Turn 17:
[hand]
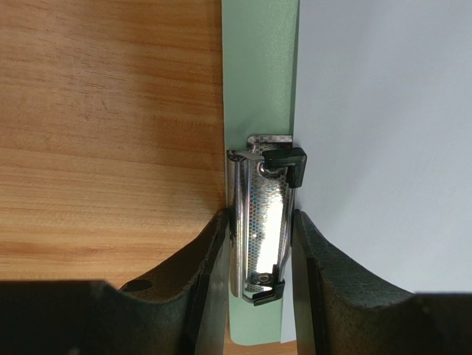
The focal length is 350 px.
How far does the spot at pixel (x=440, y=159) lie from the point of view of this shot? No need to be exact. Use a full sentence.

From where the picture was taken, the spot at pixel (x=440, y=159) is about 155mm away.

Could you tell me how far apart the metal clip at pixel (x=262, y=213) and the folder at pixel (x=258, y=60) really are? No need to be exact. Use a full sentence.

The metal clip at pixel (x=262, y=213) and the folder at pixel (x=258, y=60) sit about 61mm from each other.

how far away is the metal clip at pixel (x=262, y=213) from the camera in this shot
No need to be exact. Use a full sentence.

The metal clip at pixel (x=262, y=213) appears at a camera distance of 142mm.

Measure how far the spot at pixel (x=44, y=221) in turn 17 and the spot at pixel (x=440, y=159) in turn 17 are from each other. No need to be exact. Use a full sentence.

The straight-line distance between the spot at pixel (x=44, y=221) in turn 17 and the spot at pixel (x=440, y=159) in turn 17 is 171mm.

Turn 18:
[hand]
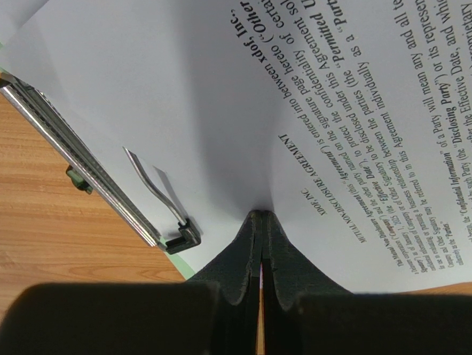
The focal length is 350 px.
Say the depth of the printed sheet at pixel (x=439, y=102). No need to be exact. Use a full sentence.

Seen from the camera, the printed sheet at pixel (x=439, y=102) lies at a depth of 98mm.

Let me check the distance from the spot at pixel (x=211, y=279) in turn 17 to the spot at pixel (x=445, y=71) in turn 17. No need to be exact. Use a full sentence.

The 3D distance between the spot at pixel (x=211, y=279) in turn 17 and the spot at pixel (x=445, y=71) in turn 17 comes to 115mm.

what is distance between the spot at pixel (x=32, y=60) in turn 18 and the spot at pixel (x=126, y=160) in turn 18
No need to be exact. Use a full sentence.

The direct distance between the spot at pixel (x=32, y=60) in turn 18 and the spot at pixel (x=126, y=160) in turn 18 works out to 43mm.

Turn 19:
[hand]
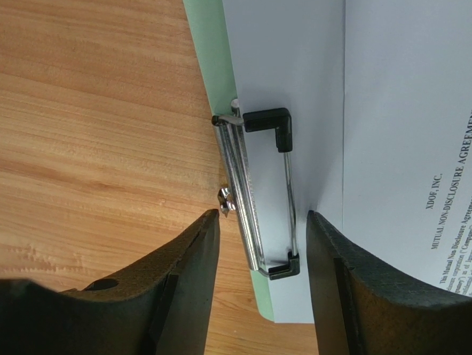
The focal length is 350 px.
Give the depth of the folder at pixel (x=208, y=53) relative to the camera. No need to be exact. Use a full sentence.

Looking through the camera, the folder at pixel (x=208, y=53) is about 112mm away.

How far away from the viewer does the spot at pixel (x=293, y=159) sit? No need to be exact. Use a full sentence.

Along the camera's viewing axis, the spot at pixel (x=293, y=159) is 132mm out.

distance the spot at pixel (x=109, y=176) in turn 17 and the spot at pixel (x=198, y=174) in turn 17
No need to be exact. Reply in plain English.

Straight-line distance, the spot at pixel (x=109, y=176) in turn 17 to the spot at pixel (x=198, y=174) in turn 17: 33mm.

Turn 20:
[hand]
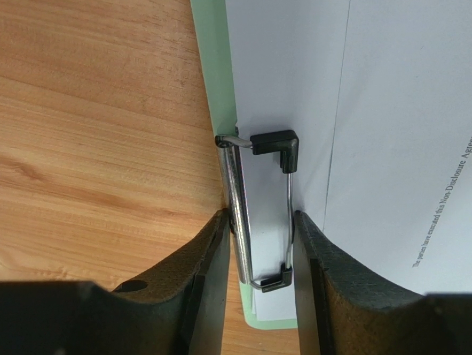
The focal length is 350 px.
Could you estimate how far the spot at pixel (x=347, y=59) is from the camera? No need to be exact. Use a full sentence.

The range from the camera to the spot at pixel (x=347, y=59) is 101mm.

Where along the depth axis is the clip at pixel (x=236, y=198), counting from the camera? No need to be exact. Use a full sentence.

The picture puts the clip at pixel (x=236, y=198) at a depth of 137mm.

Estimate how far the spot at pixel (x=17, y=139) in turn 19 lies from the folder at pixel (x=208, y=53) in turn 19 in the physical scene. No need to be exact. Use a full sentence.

From the folder at pixel (x=208, y=53) in turn 19 to the spot at pixel (x=17, y=139) in turn 19 it is 96mm.

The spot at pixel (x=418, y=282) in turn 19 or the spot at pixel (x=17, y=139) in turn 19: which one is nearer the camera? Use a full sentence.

Between the spot at pixel (x=418, y=282) in turn 19 and the spot at pixel (x=17, y=139) in turn 19, the one closer to the camera is the spot at pixel (x=418, y=282) in turn 19.

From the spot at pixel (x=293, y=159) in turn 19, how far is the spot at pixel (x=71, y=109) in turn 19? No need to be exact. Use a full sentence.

A straight line from the spot at pixel (x=293, y=159) in turn 19 to the spot at pixel (x=71, y=109) in turn 19 would be 87mm long.

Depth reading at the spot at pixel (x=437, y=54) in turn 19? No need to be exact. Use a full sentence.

By my estimate, the spot at pixel (x=437, y=54) in turn 19 is 99mm from the camera.

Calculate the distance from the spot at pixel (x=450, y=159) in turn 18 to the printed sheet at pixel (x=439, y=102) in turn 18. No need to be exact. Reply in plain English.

Straight-line distance, the spot at pixel (x=450, y=159) in turn 18 to the printed sheet at pixel (x=439, y=102) in turn 18: 27mm.

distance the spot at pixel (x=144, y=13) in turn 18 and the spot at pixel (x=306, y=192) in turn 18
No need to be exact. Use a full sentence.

In the real scene, the spot at pixel (x=144, y=13) in turn 18 and the spot at pixel (x=306, y=192) in turn 18 are separated by 84mm, point to point.

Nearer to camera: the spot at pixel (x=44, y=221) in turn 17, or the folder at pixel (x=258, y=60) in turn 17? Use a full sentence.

Comparing how far the spot at pixel (x=44, y=221) in turn 17 and the folder at pixel (x=258, y=60) in turn 17 are from the camera, the nearer is the folder at pixel (x=258, y=60) in turn 17.

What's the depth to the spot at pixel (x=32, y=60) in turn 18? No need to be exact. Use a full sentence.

By my estimate, the spot at pixel (x=32, y=60) in turn 18 is 101mm from the camera.

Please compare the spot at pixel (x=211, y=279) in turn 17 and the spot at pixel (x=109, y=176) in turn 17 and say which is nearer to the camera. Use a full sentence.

The nearer to the camera, of the spot at pixel (x=211, y=279) in turn 17 and the spot at pixel (x=109, y=176) in turn 17, is the spot at pixel (x=211, y=279) in turn 17.

